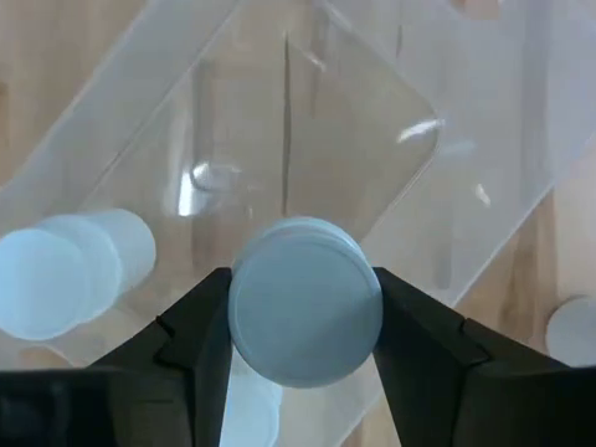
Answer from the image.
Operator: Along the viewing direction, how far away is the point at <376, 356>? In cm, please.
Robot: ~9.8cm
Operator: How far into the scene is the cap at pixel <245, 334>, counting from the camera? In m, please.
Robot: ~0.090m
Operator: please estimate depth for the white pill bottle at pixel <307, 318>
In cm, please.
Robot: ~9.0cm
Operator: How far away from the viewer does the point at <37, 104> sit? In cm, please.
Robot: ~18.2cm
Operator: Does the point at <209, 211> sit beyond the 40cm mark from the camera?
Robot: no
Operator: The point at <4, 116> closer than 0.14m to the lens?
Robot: no
